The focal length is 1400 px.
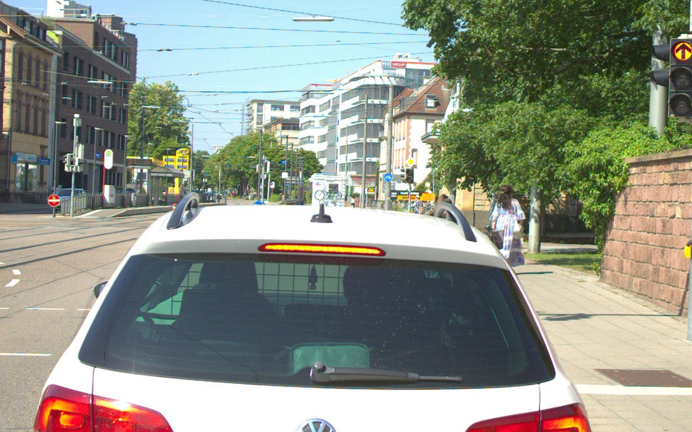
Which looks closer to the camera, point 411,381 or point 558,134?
point 411,381

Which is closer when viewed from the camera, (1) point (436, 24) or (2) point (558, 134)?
(1) point (436, 24)

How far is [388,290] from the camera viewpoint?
12.9 ft

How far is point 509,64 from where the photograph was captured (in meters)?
28.8

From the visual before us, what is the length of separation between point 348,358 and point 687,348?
1097cm

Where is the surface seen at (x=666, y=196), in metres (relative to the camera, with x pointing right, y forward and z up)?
(4.47, 19.48, 0.28)

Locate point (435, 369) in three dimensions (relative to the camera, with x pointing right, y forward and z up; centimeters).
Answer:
(24, 375, -41)

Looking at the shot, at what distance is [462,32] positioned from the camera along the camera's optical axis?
27818 millimetres

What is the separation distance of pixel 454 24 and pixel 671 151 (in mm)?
6976

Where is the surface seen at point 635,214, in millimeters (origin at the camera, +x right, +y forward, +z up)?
(4463, 21524, 18)

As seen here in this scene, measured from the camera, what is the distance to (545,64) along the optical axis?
29092mm

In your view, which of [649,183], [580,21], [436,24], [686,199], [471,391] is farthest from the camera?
[436,24]

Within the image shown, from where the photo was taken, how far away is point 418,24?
27.8 m

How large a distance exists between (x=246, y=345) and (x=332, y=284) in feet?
1.19

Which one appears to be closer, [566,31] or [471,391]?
[471,391]

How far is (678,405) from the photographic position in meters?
9.87

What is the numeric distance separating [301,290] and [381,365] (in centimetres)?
30

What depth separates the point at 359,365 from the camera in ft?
12.3

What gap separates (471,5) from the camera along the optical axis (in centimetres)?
2609

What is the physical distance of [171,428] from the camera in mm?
3653

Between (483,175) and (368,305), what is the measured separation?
4960 cm

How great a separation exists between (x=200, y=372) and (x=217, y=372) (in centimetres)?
11

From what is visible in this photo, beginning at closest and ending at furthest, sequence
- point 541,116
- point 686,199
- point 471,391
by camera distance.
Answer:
1. point 471,391
2. point 686,199
3. point 541,116
